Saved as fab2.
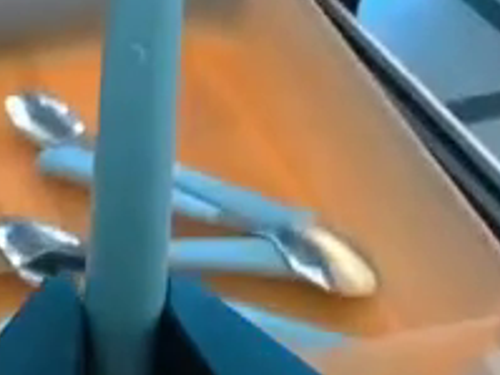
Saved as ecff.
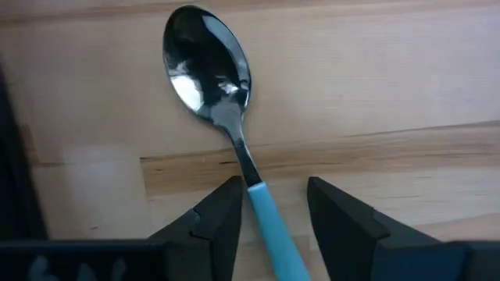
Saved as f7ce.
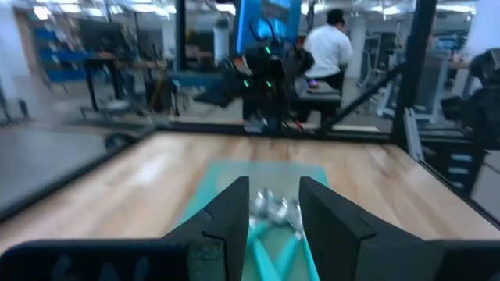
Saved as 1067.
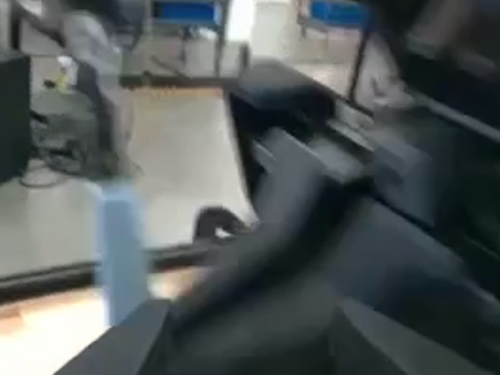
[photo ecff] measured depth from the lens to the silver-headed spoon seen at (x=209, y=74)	9.3cm.
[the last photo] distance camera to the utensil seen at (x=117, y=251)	12.3cm.
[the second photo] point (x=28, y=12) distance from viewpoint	8.9cm.
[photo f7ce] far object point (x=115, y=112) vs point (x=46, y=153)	Point (x=115, y=112).
